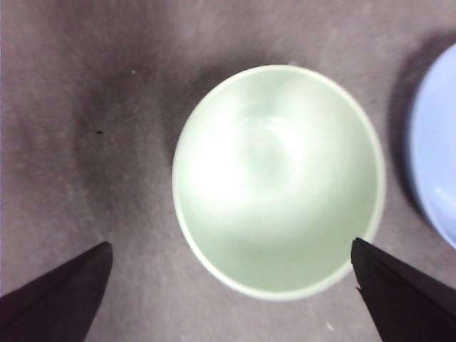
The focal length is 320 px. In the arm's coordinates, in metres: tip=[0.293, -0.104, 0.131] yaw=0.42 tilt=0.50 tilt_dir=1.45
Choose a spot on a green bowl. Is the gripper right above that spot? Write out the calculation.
Green bowl: pixel (279, 167)
Where the gripper would land: (202, 229)
Offset right in the picture ≈ 0.067 m
Offset up in the picture ≈ 0.041 m
Picture right, in the arm's axes = (cos(yaw), sin(yaw)) = (cos(0.42), sin(0.42)) = (0.913, 0.408)
Picture up, in the arm's axes = (-sin(yaw), cos(yaw)) = (-0.408, 0.913)
Move = offset right × picture right + offset up × picture up = 0.067 × (0.913, 0.408) + 0.041 × (-0.408, 0.913) = (0.044, 0.065) m
New position = tip + move = (0.293, -0.104) + (0.044, 0.065) = (0.337, -0.039) m
Distance to move = √(0.044² + 0.065²) = 0.078 m
Lined up (within 0.02 m)? 0.078 ≥ 0.02, so no
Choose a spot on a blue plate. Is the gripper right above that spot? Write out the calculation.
Blue plate: pixel (432, 119)
Where the gripper would land: (202, 229)
Offset right in the picture ≈ 0.208 m
Offset up in the picture ≈ 0.086 m
Picture right, in the arm's axes = (cos(yaw), sin(yaw)) = (cos(0.42), sin(0.42)) = (0.913, 0.408)
Picture up, in the arm's axes = (-sin(yaw), cos(yaw)) = (-0.408, 0.913)
Move = offset right × picture right + offset up × picture up = 0.208 × (0.913, 0.408) + 0.086 × (-0.408, 0.913) = (0.155, 0.163) m
New position = tip + move = (0.293, -0.104) + (0.155, 0.163) = (0.448, 0.059) m
Distance to move = √(0.155² + 0.163²) = 0.225 m
Lined up (within 0.02 m)? 0.225 ≥ 0.02, so no
